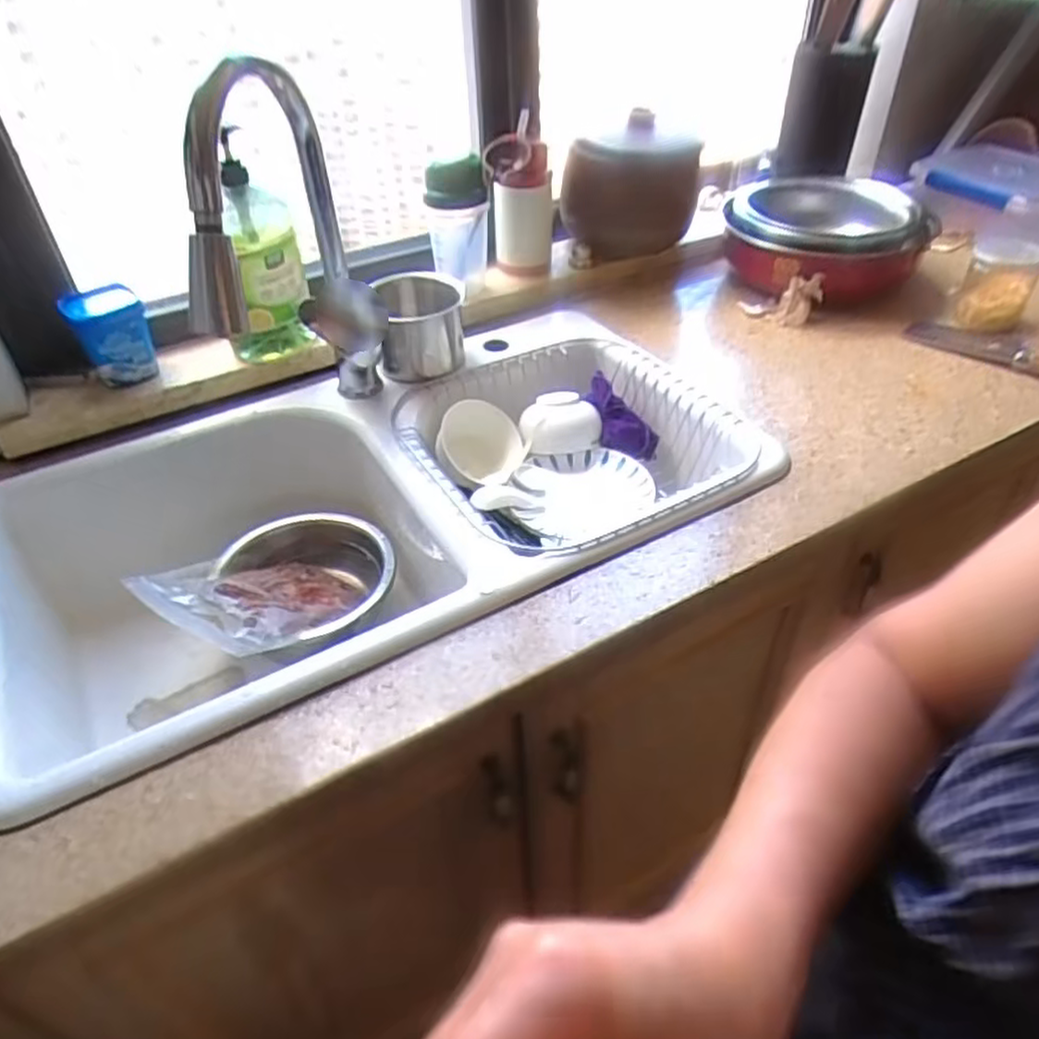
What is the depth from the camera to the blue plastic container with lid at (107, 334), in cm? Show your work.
Edge pixels: (90, 289), (145, 381)
Actual size parallel to the image plane ≈ 12.8 cm
Apparent size = √((145 − 90)² + (381 − 289)²) = 107 px
Focal length ≈ 740 px
Distance from the camera = focal length × actual size / apparent size = 740 × 12.8 / 107 = 88.5 cm
